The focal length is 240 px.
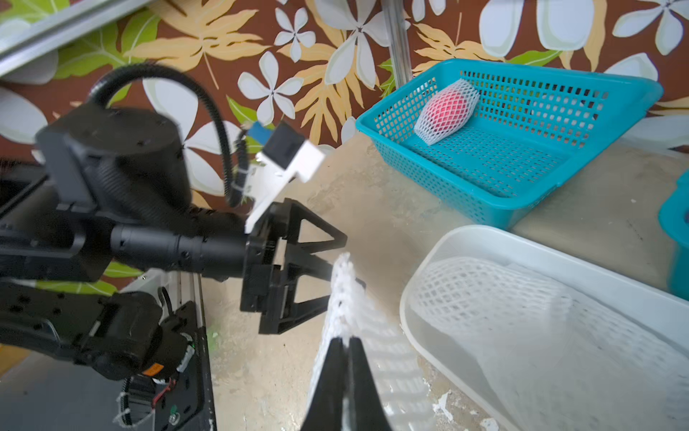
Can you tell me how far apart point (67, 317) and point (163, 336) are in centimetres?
11.6

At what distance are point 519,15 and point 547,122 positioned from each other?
0.187 m

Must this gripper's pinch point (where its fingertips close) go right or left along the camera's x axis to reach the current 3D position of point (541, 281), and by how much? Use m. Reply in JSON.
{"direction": "right", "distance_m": 0.205}

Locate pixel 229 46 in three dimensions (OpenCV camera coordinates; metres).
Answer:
(-0.231, -0.320, 0.493)

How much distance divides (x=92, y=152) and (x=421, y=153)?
1.646ft

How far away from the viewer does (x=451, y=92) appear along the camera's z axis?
0.481 metres

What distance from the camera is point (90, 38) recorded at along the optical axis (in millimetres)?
394

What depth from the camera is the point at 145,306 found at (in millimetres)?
345

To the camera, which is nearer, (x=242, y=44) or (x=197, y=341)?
(x=197, y=341)

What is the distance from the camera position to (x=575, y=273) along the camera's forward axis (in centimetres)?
24.2

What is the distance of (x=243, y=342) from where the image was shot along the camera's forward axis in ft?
1.283

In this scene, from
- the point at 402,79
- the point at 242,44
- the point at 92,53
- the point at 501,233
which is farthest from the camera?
the point at 402,79

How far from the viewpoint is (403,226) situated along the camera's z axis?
1.383 feet

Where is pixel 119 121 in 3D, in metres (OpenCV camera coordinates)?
(-0.149, -0.057, 0.160)

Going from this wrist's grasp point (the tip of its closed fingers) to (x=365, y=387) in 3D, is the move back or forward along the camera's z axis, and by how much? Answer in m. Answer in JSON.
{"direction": "back", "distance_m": 0.026}

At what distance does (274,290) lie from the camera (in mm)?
178

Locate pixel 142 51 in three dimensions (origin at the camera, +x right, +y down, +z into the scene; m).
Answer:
(-0.358, -0.271, 0.432)

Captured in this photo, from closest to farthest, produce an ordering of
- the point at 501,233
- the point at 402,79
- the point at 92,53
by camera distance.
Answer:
the point at 501,233 < the point at 92,53 < the point at 402,79

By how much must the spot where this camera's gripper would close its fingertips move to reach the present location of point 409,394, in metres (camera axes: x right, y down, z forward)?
(0.030, 0.026, 0.016)

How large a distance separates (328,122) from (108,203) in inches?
23.11

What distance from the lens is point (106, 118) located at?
0.159m

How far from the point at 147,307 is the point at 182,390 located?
130 millimetres

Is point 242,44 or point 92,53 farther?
point 242,44

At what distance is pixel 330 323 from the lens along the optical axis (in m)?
0.102

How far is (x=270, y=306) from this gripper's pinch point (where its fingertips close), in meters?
0.102

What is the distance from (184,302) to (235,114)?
394mm

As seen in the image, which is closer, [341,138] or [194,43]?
[194,43]
